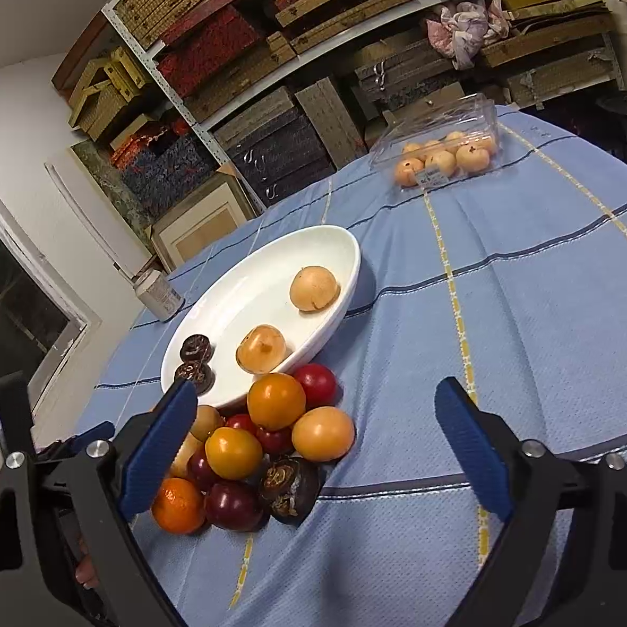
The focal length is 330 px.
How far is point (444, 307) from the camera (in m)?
0.235
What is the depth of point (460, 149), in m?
0.346
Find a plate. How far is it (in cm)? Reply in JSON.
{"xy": [254, 293], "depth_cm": 41.9}
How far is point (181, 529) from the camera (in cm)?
17.8
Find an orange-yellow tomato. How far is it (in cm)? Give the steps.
Location: (277, 396)
Opposite edges: (247, 402), (305, 402)
Span in pixels = 305 - 247 = 58 px
Actual span: about 3.7 cm
Depth = focal length * actual span / span in pixels = 330 * 3.7 / 58 = 21.1 cm
